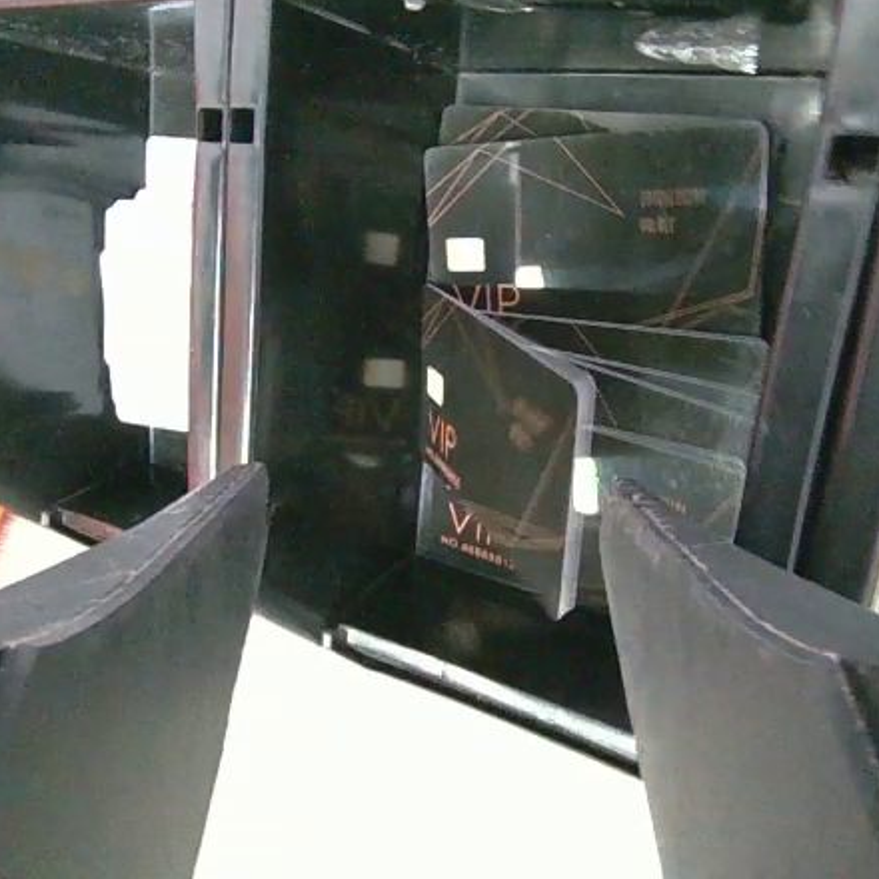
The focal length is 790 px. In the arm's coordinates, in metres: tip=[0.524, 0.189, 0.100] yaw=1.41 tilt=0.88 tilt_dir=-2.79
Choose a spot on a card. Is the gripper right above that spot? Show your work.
Card: pixel (510, 408)
Spot straight below the gripper: (566, 436)
Error right in the image ≈ -0.016 m
Error up in the image ≈ 0.006 m
Image right, in the arm's axes = (cos(yaw), sin(yaw)) = (cos(1.41), sin(1.41)) = (0.160, 0.987)
Image up, in the arm's axes = (-sin(yaw), cos(yaw)) = (-0.987, 0.160)
Move = error right × image right + error up × image up = -0.016 × (0.160, 0.987) + 0.006 × (-0.987, 0.160) = (-0.008, -0.015) m
Target = tip + move = (0.524, 0.189) + (-0.008, -0.015) = (0.516, 0.174) m
Distance to move = √((-0.008)² + (-0.015)²) = 0.017 m
Lined up (within 0.02 m)? 0.017 < 0.02, so yes
